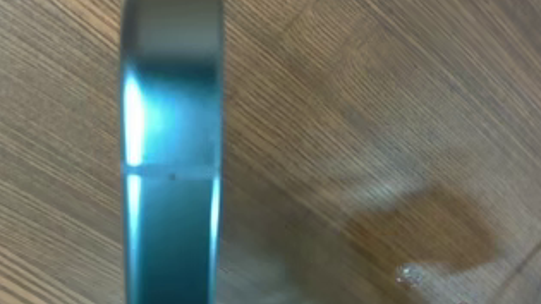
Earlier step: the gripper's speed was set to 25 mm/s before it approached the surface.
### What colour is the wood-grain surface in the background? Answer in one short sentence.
The wood-grain surface is brown with darker streaks.

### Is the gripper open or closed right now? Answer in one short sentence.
It isn't possible to tell, because no pair of jaws can be clearly made out in this view.

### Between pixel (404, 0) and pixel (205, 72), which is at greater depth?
pixel (404, 0)

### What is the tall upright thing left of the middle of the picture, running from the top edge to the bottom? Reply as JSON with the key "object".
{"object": "shiny, metallic-looking strip"}

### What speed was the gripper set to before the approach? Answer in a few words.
25 mm/s

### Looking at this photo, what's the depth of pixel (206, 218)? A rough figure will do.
60 millimeters

